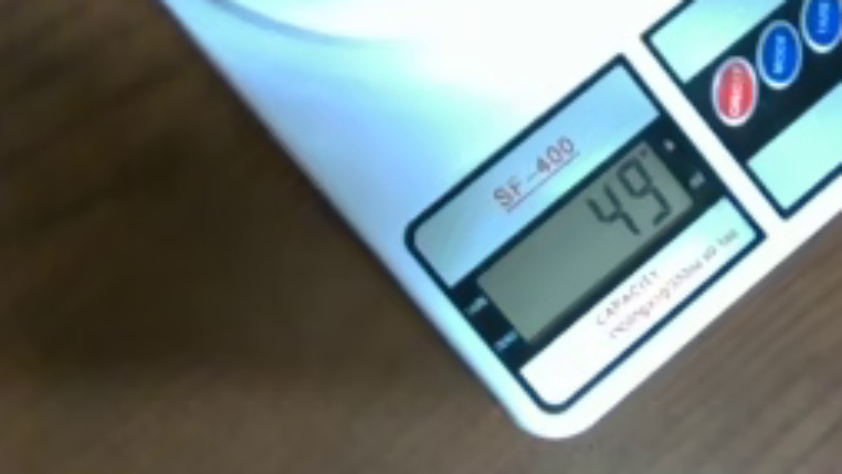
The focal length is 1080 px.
The scale at (588,124) won't move. To reach it, does the display at (611,223) go up or down in the image?
Answer: up
Is the display at (611,223) less than 0.9 cm in width? Write 1 for yes and 0 for no.
Answer: 0
